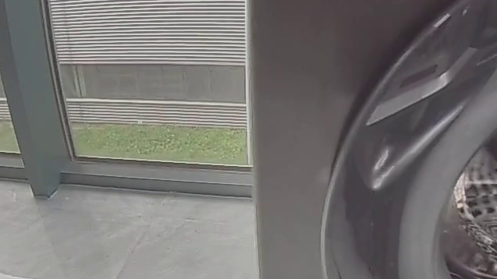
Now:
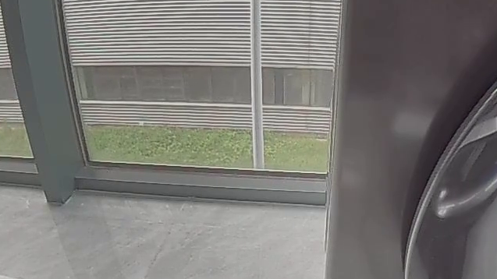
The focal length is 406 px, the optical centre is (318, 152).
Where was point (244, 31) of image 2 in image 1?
[223, 28]
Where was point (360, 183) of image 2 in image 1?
[278, 169]
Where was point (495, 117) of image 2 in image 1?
[396, 102]
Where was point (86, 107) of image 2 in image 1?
[81, 105]
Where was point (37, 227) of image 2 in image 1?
[23, 219]
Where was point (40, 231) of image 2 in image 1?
[26, 223]
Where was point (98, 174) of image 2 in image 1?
[84, 169]
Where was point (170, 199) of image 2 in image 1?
[153, 194]
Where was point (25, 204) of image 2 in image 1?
[12, 197]
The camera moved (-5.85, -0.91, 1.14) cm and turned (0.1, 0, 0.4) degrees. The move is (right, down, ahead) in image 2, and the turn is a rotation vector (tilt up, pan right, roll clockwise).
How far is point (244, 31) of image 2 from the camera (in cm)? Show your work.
In image 1: (223, 28)
Lens distortion: too large to triangulate
Depth by eye ≈ 99.1 cm
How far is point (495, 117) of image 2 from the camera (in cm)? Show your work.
In image 1: (396, 102)
Lens distortion: too large to triangulate
Depth by eye ≈ 23.0 cm
